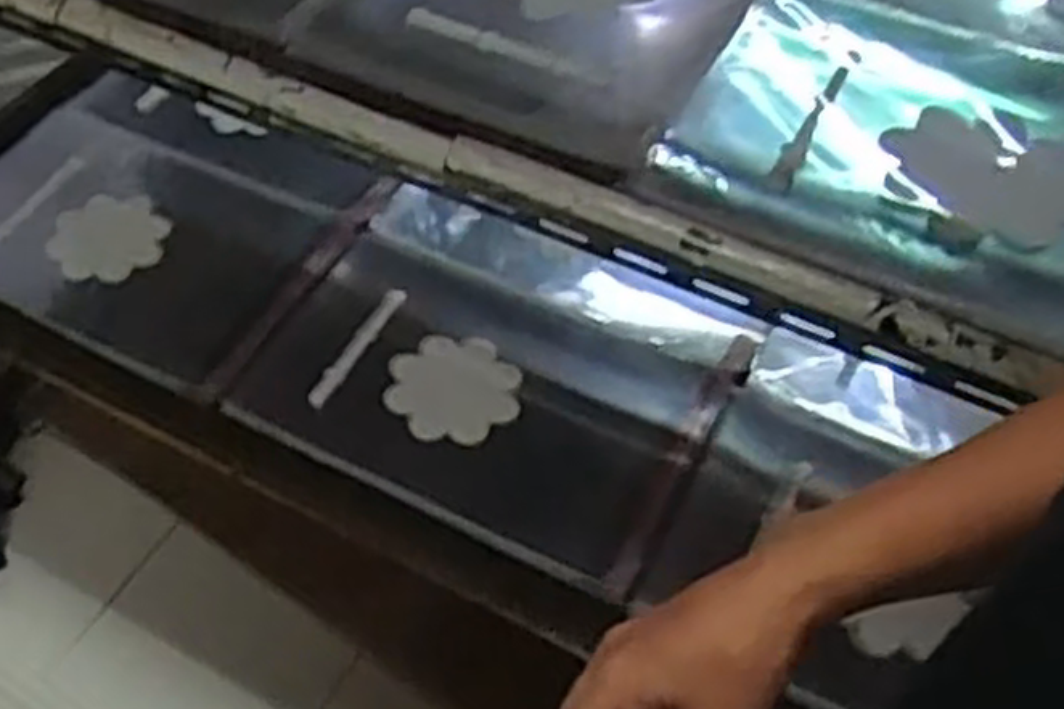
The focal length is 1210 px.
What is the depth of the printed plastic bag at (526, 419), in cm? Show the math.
Edges: (319, 284), (692, 471)
Physical size ≈ 37.6 cm
Size in pixels = √((692 − 319)² + (471 − 284)²) = 417 px
Depth = focal length × physical size / size in pixels = 1210 × 37.6 / 417 = 109.1 cm
